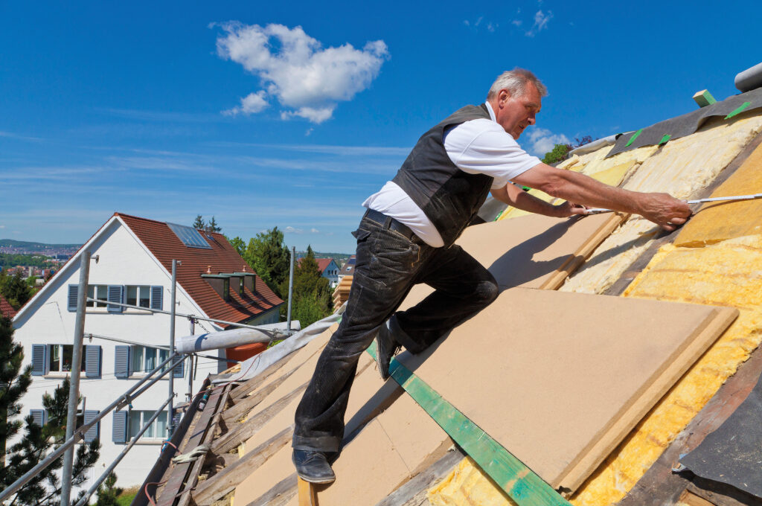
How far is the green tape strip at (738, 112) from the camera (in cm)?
256.1
